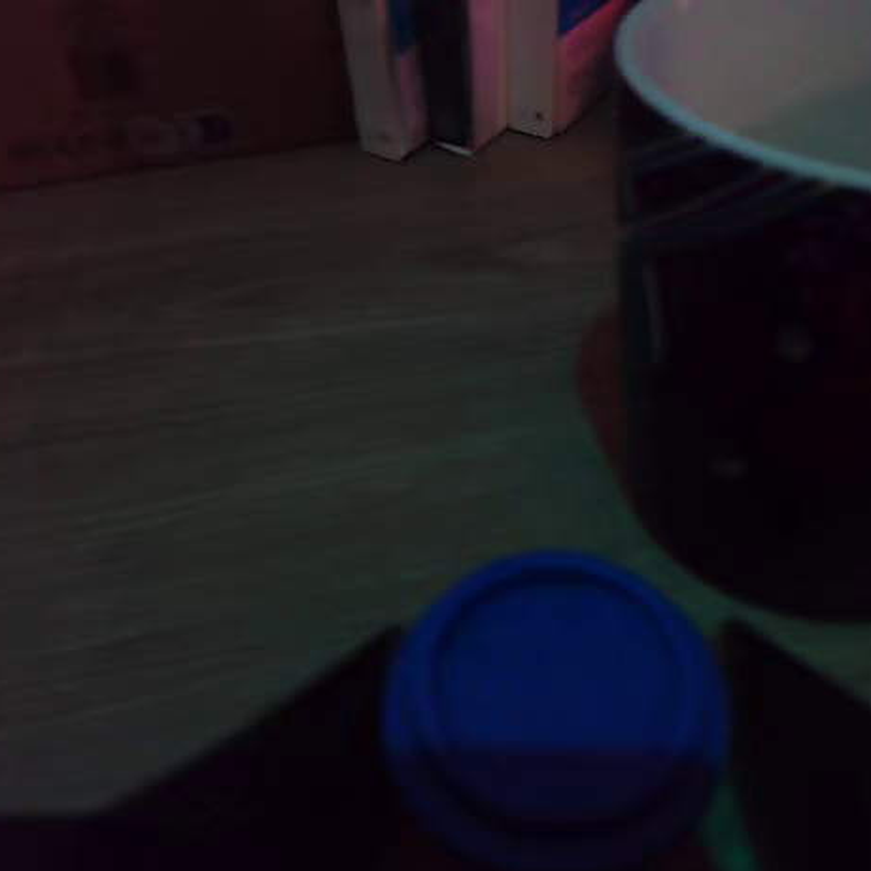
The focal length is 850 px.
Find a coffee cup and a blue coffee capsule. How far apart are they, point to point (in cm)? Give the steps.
Coffee cup: at (843, 378), depth ≈ 10.3 cm
Blue coffee capsule: at (558, 692), depth ≈ 9.0 cm
Difference in the image plane ≈ 4.9 cm
Depth difference = 10.3 − 9.0 = 1.3 cm
Total distance = √(difference in the image plane² + depth difference²) = √(4.9² + 1.3²) = 5.1 cm
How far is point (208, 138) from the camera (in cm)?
25.9
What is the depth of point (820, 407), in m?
0.107
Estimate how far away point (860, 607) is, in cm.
13.8
